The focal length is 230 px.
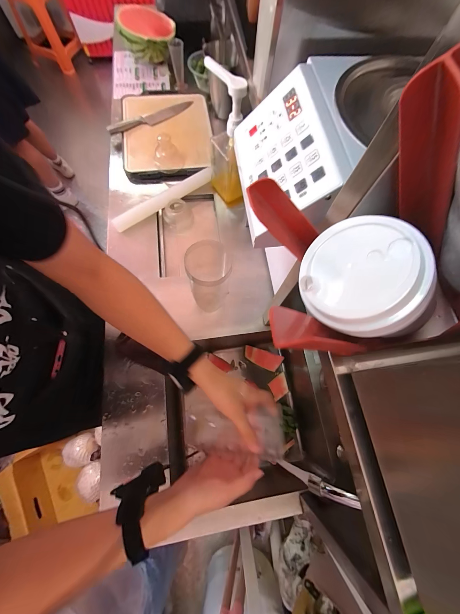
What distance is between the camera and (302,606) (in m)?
0.707

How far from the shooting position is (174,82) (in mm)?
914

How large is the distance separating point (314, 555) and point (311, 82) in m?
1.218

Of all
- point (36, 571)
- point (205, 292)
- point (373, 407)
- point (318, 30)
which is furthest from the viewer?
point (205, 292)

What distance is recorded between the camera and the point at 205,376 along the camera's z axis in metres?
0.352

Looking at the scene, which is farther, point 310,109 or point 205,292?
point 205,292

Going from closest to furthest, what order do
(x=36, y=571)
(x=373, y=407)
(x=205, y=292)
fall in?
(x=36, y=571) → (x=373, y=407) → (x=205, y=292)

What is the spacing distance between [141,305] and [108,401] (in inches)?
12.80

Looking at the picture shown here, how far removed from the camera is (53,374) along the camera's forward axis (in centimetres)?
40.4

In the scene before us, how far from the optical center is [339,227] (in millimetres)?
177

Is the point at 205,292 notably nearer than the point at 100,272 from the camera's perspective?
No

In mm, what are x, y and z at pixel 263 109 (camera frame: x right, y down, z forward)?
(49, -293, 344)

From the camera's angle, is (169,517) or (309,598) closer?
(169,517)

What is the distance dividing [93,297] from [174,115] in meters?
0.798

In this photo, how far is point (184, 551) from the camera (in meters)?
1.013

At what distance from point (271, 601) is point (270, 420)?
91.8cm

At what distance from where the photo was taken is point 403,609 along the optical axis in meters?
0.219

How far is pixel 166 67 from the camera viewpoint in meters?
0.909

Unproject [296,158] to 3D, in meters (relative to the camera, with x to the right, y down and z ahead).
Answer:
(0.086, -0.192, 0.298)

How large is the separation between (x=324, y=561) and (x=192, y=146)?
4.683 ft

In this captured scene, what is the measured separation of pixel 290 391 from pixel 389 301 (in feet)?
2.107

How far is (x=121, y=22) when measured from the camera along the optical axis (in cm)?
81.5

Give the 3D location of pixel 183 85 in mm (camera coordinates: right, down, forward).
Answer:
(-180, -859, 901)
